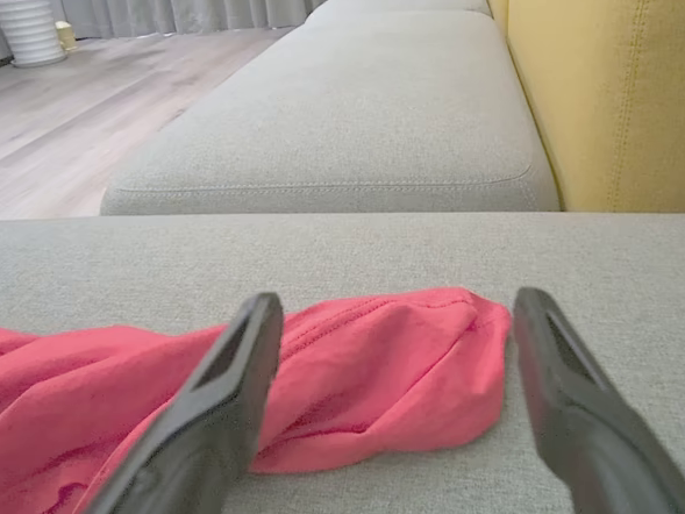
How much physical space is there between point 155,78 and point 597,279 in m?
2.820

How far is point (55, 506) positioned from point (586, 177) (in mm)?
560

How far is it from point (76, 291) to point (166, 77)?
262.5cm

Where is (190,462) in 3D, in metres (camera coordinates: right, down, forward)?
(-0.020, 0.027, 0.077)

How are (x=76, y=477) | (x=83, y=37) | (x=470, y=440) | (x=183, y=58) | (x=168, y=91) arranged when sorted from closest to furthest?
1. (x=76, y=477)
2. (x=470, y=440)
3. (x=168, y=91)
4. (x=183, y=58)
5. (x=83, y=37)

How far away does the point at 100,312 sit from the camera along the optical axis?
0.385 metres

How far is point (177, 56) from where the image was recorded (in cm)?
326.3

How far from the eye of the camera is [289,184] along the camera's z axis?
2.188 feet

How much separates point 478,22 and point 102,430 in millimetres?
1366

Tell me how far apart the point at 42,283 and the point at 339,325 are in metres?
0.276

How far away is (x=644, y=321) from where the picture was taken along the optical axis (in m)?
0.318

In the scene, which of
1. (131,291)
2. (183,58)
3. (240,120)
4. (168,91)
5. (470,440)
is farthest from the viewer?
(183,58)

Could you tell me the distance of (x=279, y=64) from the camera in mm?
1052

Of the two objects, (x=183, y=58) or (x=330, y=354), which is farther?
(x=183, y=58)

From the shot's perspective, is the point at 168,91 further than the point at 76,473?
Yes

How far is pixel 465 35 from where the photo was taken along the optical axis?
1.183 meters

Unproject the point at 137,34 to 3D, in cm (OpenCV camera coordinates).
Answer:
(-139.5, -152.6, 403.3)

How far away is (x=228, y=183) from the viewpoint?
0.684 metres

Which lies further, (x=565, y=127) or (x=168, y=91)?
(x=168, y=91)

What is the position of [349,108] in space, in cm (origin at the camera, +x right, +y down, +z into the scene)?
(1.0, -20.1, 77.8)

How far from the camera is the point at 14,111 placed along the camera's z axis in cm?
252.7

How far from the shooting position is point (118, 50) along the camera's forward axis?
355.0cm

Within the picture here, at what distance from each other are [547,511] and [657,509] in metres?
0.188
